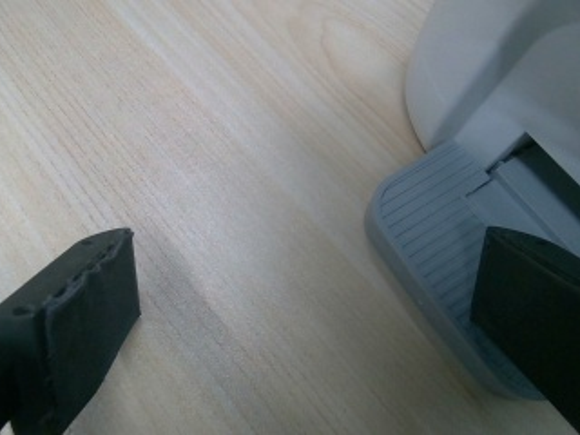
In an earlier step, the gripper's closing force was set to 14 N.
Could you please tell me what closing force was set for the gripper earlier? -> The gripper's closing force was set to 14 N.
Which is further off, the point at (154, 151) or the point at (348, 408)? -> the point at (154, 151)
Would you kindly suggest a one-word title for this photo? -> Pedal
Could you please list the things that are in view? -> In view are a grey plastic object with a ribbed pedal-like part, a light wood-grain surface and two dark gripper fingers.
How far is the grey ribbed pedal at pixel (444, 245) away from the point at (339, 267)? Measure in m. -> 0.030 m
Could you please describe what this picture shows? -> A grey plastic object with a ribbed, pedal-like part rests on a light wood-grain surface, with two dark gripper fingers at the lower edges of the view.
